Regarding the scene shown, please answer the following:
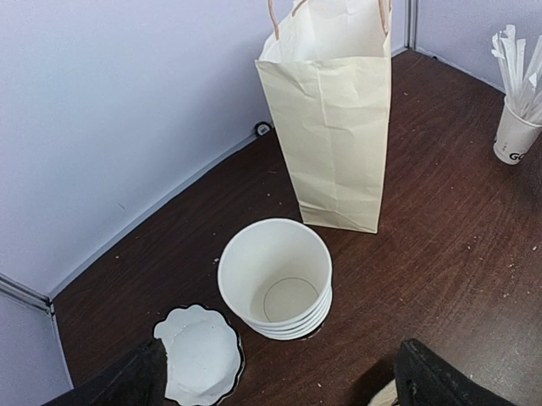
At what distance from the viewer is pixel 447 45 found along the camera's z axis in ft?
2.002

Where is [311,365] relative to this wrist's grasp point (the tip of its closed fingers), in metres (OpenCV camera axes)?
(0.040, 0.139, 0.225)

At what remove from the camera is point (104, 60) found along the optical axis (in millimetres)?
329

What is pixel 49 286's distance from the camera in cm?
47.3

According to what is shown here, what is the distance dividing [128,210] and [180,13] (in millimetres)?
376

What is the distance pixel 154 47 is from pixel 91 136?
175mm

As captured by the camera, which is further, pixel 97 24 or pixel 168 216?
pixel 168 216

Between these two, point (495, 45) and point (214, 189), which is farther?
point (214, 189)

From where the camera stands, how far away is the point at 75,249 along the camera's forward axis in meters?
0.480

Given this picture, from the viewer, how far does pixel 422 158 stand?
0.453 m

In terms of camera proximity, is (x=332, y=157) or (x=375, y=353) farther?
(x=375, y=353)

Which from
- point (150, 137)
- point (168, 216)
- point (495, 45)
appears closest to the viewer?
point (495, 45)

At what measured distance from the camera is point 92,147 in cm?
39.9

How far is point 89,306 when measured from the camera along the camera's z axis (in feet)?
1.408

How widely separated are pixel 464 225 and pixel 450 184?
78 mm

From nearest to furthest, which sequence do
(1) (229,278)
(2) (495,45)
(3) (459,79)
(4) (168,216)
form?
(1) (229,278), (2) (495,45), (4) (168,216), (3) (459,79)

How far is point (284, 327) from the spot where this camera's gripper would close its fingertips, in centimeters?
13.8

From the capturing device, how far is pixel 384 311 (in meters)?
0.336

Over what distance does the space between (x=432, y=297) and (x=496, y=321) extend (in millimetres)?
104

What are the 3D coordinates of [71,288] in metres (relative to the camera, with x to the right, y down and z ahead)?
(-0.421, 0.158, 0.460)

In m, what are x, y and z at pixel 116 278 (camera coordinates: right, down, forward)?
(-0.294, 0.122, 0.450)

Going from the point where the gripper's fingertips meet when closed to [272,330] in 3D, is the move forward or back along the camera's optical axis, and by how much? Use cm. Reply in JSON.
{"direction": "forward", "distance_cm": 13.0}

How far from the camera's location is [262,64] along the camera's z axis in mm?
213

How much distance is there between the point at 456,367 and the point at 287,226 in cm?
28.4

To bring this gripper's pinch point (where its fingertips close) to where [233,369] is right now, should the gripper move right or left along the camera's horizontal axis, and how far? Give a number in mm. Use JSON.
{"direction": "left", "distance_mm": 56}

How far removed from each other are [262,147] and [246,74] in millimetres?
147

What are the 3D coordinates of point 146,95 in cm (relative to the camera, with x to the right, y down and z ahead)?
(-21.7, -19.1, 40.8)
